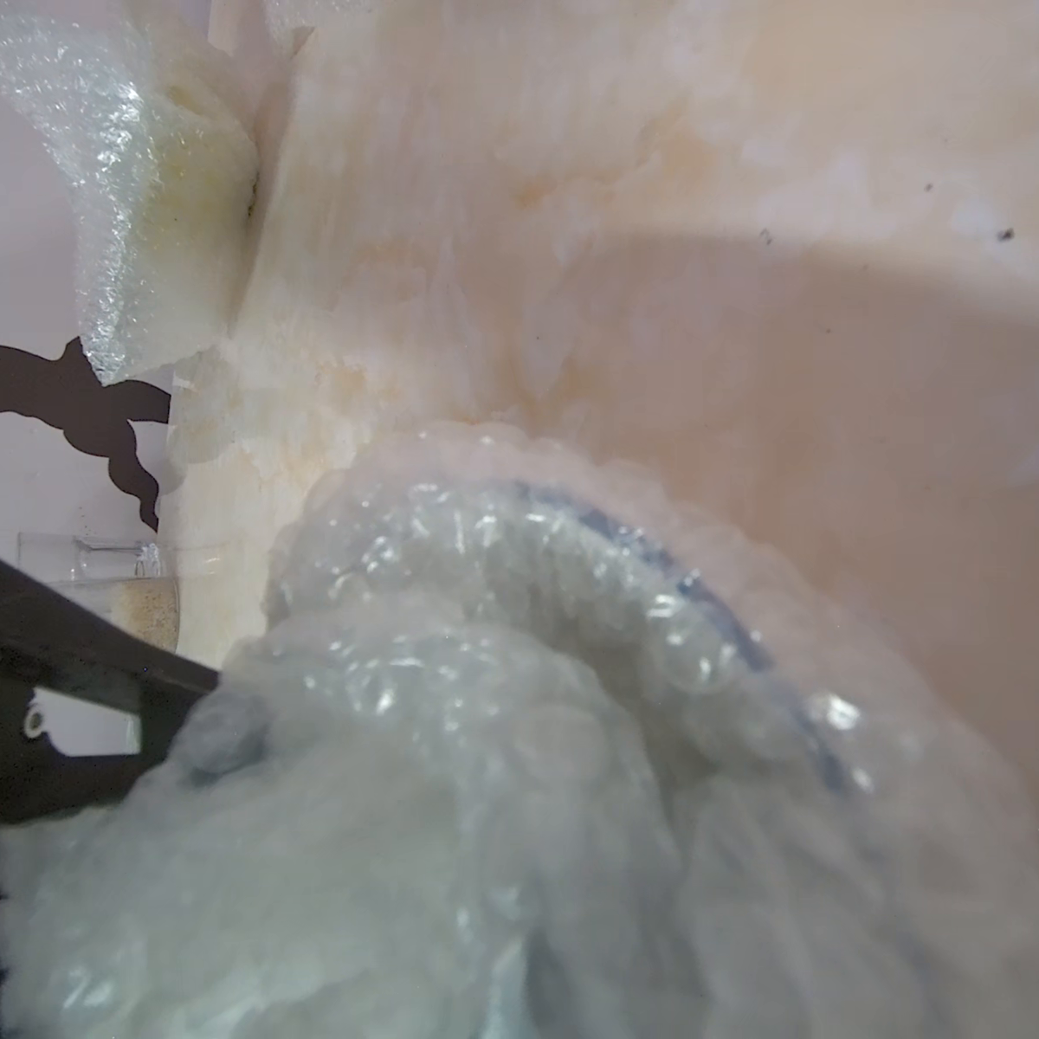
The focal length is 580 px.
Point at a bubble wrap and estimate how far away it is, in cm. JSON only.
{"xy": [137, 106], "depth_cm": 29.2}
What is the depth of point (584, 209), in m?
0.161
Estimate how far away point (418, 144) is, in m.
0.228
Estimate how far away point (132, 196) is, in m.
0.311
